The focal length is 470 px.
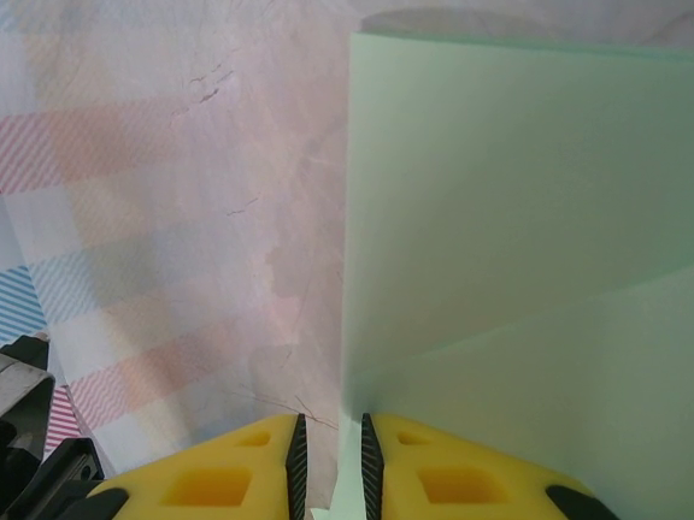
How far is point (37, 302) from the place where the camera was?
1.864 feet

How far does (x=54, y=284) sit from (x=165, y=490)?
39.8 centimetres

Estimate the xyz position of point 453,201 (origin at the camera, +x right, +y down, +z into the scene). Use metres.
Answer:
(0.014, -0.008, 0.065)

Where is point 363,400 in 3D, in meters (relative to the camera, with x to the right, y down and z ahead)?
(0.003, 0.028, 0.096)

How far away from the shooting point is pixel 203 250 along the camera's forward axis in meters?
0.134

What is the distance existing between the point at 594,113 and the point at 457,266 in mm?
27

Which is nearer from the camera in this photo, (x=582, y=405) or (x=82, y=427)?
(x=582, y=405)

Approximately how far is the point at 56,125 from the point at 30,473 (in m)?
0.162

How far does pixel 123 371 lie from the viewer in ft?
0.905

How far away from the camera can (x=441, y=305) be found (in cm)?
7.3

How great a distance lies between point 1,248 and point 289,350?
1.876 ft

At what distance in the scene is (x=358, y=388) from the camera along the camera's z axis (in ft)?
0.314

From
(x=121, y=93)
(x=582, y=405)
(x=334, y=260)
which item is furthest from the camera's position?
(x=121, y=93)

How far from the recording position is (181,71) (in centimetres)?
11.2

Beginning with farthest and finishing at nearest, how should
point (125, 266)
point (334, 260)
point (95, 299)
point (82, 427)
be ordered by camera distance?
point (82, 427)
point (95, 299)
point (125, 266)
point (334, 260)

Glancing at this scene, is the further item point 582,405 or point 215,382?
point 215,382

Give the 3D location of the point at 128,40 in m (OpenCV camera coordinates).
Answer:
(-0.061, -0.062, 0.129)

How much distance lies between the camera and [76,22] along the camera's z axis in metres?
0.156

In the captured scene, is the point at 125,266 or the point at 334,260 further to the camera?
the point at 125,266

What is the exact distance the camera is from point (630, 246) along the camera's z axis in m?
0.051

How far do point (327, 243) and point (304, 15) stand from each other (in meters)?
0.039

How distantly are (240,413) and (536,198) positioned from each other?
0.125 meters

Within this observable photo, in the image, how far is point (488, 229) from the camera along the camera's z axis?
0.063 m
